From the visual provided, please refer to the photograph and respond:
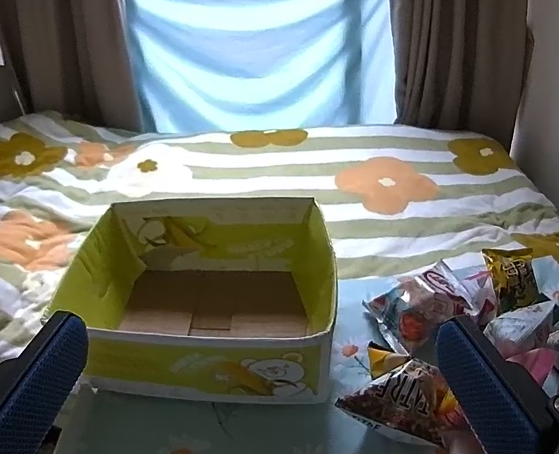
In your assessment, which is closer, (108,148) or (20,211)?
(20,211)

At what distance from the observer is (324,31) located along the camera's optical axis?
1.50m

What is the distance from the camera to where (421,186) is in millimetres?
1138

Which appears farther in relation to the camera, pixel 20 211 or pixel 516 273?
pixel 20 211

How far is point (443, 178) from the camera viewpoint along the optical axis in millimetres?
1159

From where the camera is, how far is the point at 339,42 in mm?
1524

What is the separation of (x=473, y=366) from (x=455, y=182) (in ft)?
3.81

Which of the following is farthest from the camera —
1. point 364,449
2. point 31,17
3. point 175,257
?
point 31,17

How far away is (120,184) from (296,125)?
2.710 ft

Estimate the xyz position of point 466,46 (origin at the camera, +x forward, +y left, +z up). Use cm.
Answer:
(133.9, -71.2, 66.6)

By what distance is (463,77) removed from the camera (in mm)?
1416

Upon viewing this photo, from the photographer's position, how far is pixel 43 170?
1.19 meters

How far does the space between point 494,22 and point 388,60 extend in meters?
0.48

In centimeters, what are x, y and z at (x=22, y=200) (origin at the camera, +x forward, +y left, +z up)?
(104.3, 74.9, 6.7)

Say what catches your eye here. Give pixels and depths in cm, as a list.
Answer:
- flowered quilt (264,184): 118.3 cm
- empty yellow-green cardboard box (210,306): 56.2 cm
- dark chips bag (399,397): 37.0 cm

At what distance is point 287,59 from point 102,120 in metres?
0.83

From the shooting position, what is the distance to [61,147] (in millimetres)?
1319

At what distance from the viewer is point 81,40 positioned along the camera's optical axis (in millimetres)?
1412
